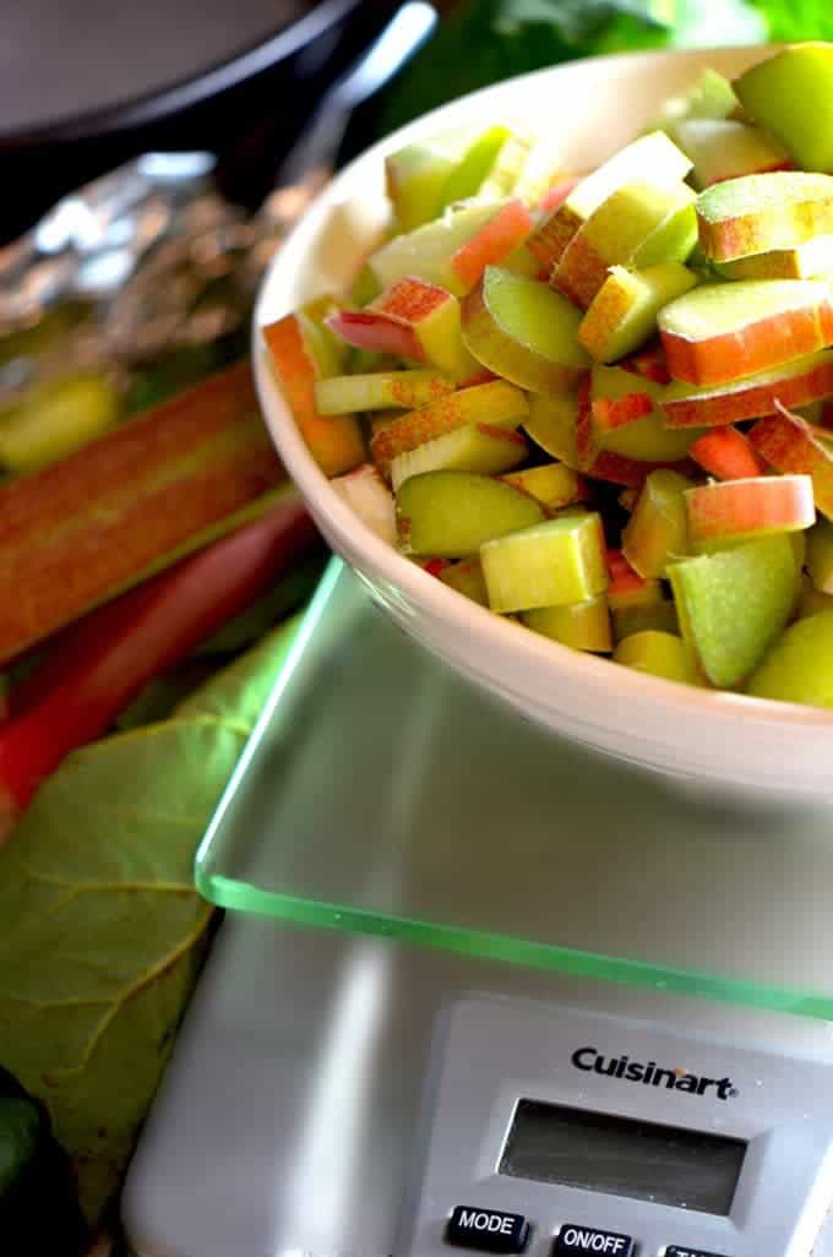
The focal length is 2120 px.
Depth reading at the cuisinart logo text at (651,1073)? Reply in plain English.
Depth: 0.424 m.
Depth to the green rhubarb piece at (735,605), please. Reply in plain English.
Looks like 0.398 m.
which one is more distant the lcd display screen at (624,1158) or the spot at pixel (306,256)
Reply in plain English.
The farther one is the spot at pixel (306,256).
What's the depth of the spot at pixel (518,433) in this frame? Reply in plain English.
It's 0.441 m away.
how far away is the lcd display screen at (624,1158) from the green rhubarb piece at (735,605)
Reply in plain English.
Around 0.117 m.
